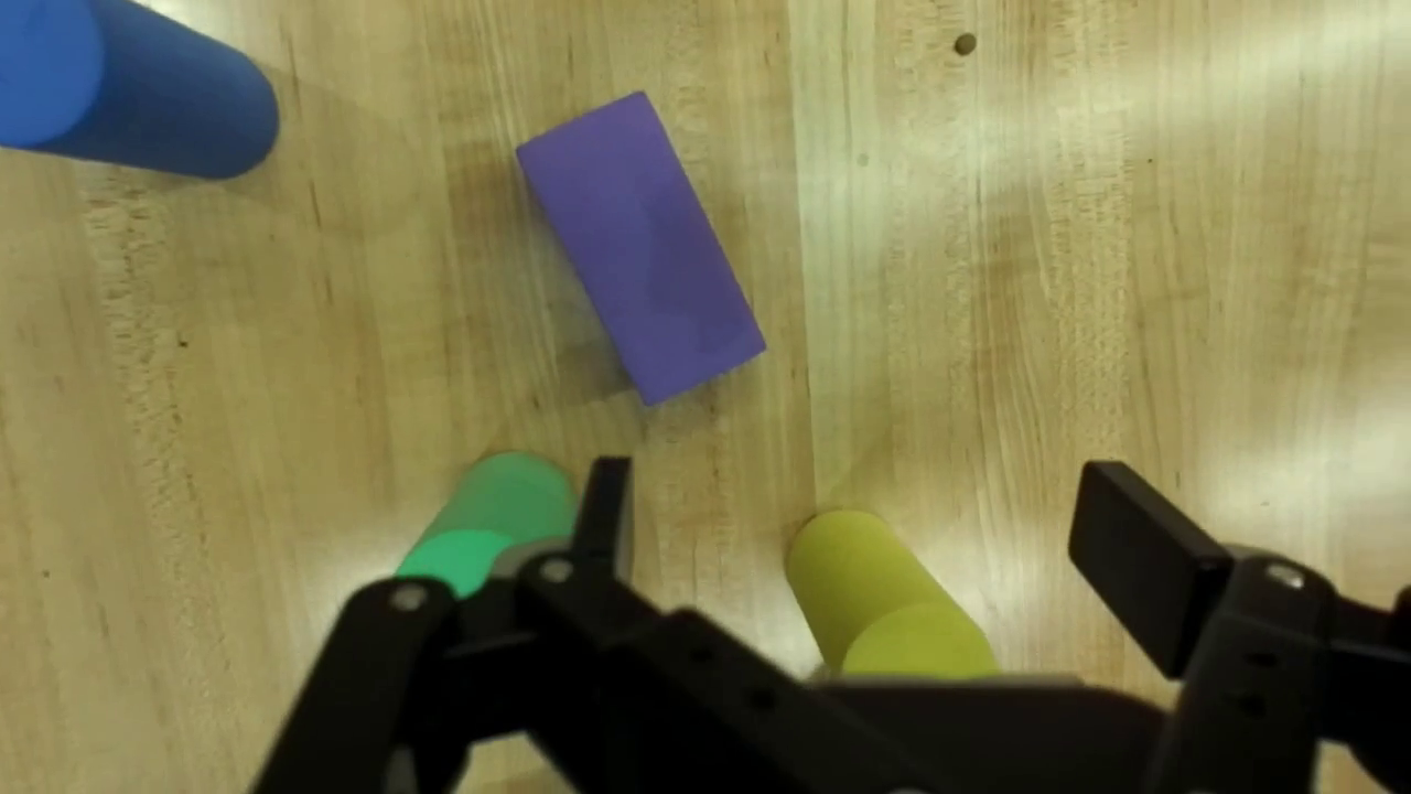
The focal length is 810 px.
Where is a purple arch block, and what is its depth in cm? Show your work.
Location: (641, 249)
Edge pixels: (577, 117), (705, 381)
Span in the image = √((705 - 577)² + (381 - 117)²) = 293 px
Physical span ≈ 7.6 cm
Distance = focal length × physical span / span in the image = 810 × 7.6 / 293 = 21.0 cm
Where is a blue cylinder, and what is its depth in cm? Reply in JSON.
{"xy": [178, 98], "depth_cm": 19.2}
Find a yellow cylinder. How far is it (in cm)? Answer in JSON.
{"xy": [871, 590], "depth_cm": 20.8}
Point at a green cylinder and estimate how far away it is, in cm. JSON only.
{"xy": [508, 502], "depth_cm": 20.8}
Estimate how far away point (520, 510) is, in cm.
20.7
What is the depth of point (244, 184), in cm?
24.4
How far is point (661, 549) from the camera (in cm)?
26.9
